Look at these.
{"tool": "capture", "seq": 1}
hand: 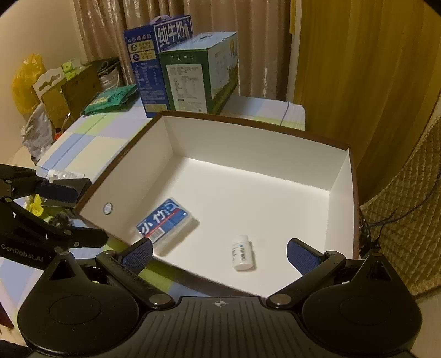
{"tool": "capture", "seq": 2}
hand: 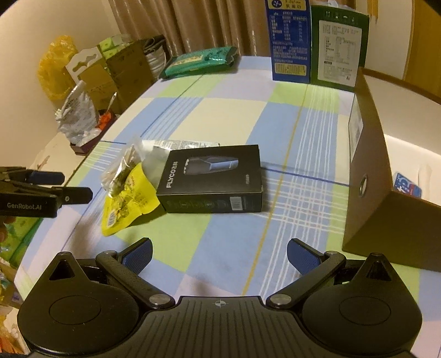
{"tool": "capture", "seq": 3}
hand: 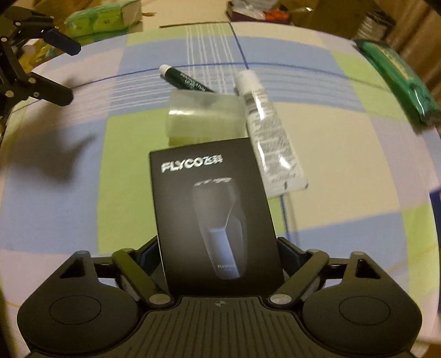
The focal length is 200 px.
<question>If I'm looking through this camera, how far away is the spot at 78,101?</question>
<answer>18.0 cm</answer>
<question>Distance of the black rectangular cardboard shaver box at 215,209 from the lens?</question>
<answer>10.3 cm</answer>
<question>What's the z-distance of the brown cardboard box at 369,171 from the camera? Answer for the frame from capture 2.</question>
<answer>16.0 cm</answer>
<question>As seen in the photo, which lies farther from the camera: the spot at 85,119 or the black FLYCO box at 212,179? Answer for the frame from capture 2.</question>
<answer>The spot at 85,119</answer>
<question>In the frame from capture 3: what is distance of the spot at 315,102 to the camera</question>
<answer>20.2 cm</answer>
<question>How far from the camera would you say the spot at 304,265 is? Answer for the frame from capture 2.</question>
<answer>10.1 cm</answer>
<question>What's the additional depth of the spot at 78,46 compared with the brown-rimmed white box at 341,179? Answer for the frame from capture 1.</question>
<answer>96.7 cm</answer>
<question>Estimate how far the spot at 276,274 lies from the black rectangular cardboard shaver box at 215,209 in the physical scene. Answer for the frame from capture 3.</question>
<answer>4.6 cm</answer>
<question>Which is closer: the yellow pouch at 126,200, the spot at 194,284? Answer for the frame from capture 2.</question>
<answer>The spot at 194,284</answer>
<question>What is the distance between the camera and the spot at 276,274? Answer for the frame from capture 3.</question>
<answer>9.5 cm</answer>
